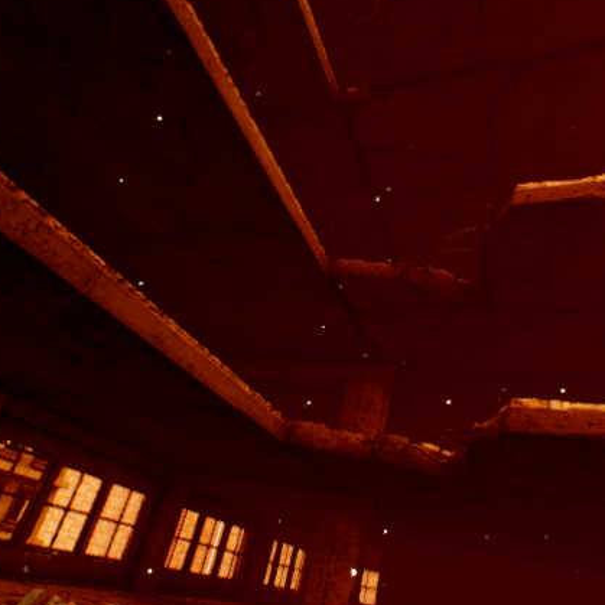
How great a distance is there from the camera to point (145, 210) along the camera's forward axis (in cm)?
780

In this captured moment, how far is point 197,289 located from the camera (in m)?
9.67

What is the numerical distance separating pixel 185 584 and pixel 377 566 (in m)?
13.2

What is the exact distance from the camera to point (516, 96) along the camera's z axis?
7777mm

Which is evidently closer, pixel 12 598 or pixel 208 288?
pixel 12 598

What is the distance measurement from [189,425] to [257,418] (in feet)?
4.88

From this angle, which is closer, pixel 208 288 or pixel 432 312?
pixel 432 312

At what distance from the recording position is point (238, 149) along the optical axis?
619 cm

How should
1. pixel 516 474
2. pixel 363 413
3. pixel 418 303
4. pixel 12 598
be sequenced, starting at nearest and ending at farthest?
1. pixel 516 474
2. pixel 12 598
3. pixel 418 303
4. pixel 363 413

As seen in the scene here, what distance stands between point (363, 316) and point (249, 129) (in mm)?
4329

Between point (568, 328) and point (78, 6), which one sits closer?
point (78, 6)

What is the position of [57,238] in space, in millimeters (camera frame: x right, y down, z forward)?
(-1857, -470, 3641)

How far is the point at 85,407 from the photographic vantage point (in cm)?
758

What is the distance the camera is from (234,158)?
6.33m

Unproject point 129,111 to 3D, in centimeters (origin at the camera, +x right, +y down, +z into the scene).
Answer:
(-218, -240, 612)

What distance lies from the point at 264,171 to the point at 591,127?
5.83 m

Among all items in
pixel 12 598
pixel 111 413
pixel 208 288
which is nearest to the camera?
pixel 12 598

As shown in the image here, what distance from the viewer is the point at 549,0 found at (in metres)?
6.53

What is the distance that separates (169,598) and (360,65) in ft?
42.4

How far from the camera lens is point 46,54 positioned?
570 cm

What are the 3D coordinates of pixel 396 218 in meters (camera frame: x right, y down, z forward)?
(2.22, -1.93, 10.84)

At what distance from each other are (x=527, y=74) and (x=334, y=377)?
720 centimetres

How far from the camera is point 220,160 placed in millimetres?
6447
